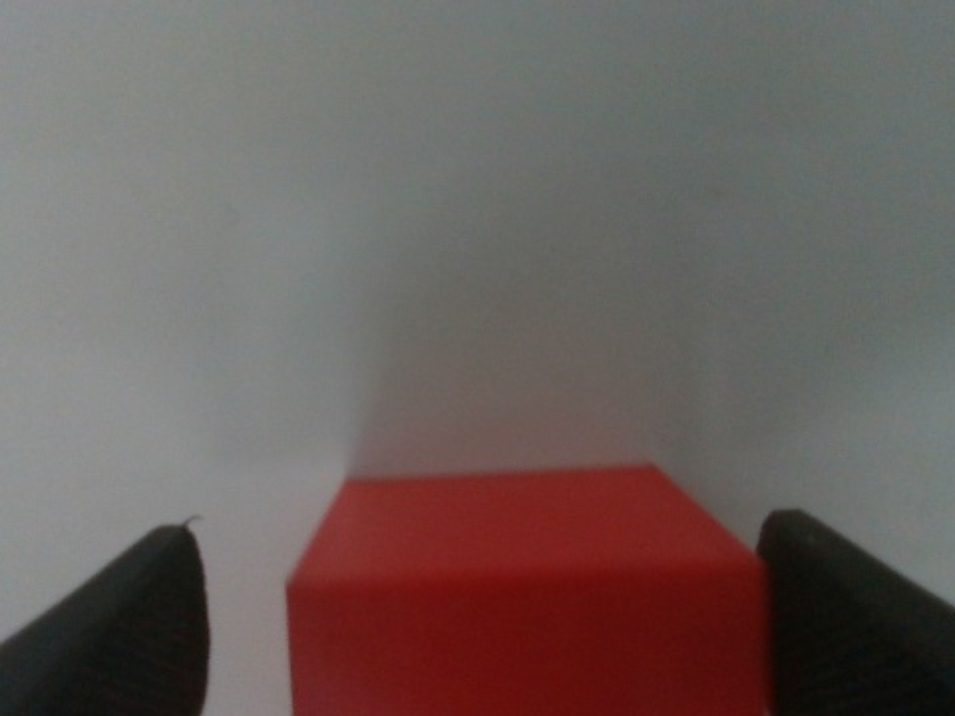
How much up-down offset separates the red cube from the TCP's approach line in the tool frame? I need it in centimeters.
up 0.9
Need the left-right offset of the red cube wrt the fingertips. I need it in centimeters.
right 0.4
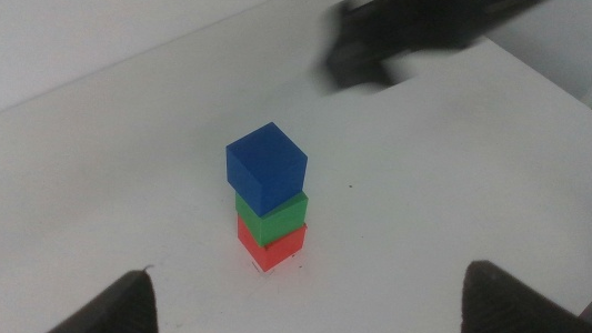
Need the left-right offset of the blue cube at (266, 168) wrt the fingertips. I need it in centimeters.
left 2.5
